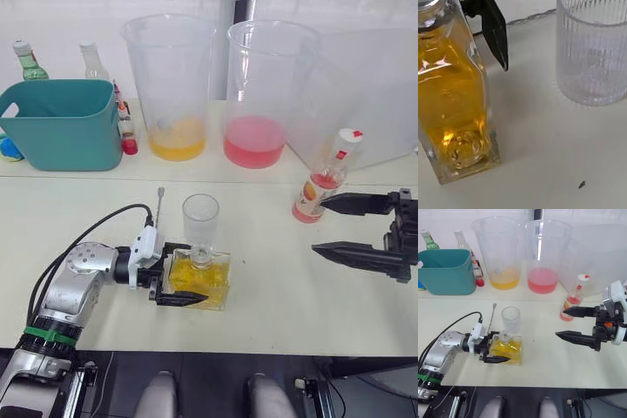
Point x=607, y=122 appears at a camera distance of 13 inches.
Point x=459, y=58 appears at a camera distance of 9 inches.
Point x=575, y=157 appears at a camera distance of 13 inches.
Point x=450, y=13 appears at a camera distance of 9 inches.
